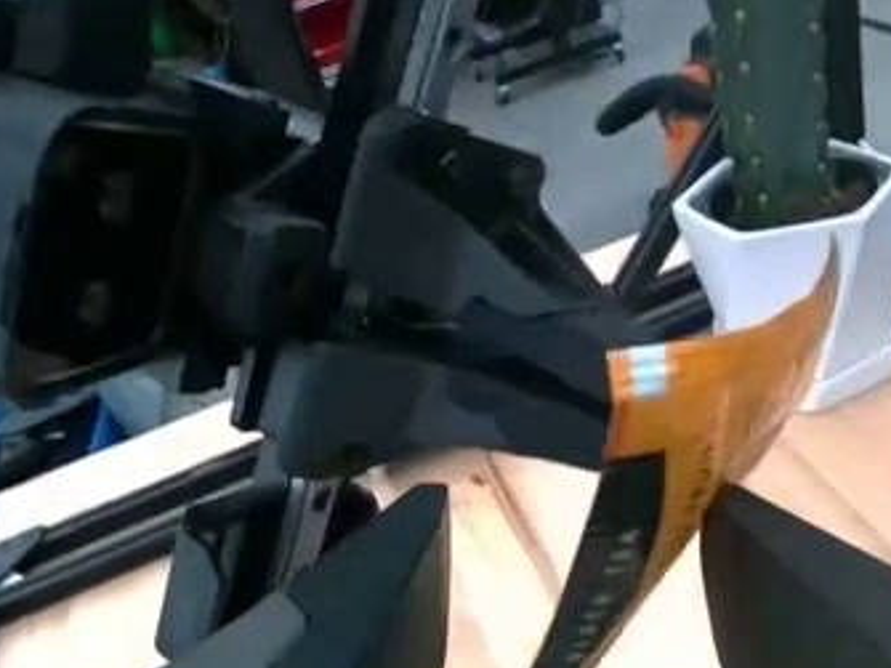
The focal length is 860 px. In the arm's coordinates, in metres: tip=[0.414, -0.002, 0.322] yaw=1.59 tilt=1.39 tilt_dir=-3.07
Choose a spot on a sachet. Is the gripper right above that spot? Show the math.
Sachet: pixel (708, 397)
Going straight down, the gripper lands: below the image
Error right in the image ≈ 0.018 m
Error up in the image ≈ -0.006 m, ignoring height (the point only appears above the landing spot because of the viewpoint)
Image right, in the arm's axes = (cos(yaw), sin(yaw)) = (cos(1.59), sin(1.59)) = (-0.019, 1.000)
Image up, in the arm's axes = (-sin(yaw), cos(yaw)) = (-1.000, -0.019)
Move = error right × image right + error up × image up = 0.018 × (-0.019, 1.000) + (-0.006) × (-1.000, -0.019) = (0.006, 0.018) m
Target = tip + move = (0.414, -0.002) + (0.006, 0.018) = (0.420, 0.016) m
Distance to move = √(0.006² + 0.018²) = 0.019 m
Lined up (within 0.02 m)? 0.019 < 0.02, so yes
